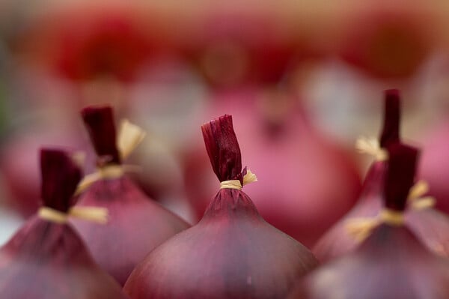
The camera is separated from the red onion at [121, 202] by 49.5 centimeters.
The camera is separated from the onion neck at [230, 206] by 43.9 centimeters.
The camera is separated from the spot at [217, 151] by 44.0 centimeters.
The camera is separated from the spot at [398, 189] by 39.5 centimeters.
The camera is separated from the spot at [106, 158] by 50.3 centimeters.
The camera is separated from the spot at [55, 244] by 40.6 centimeters.
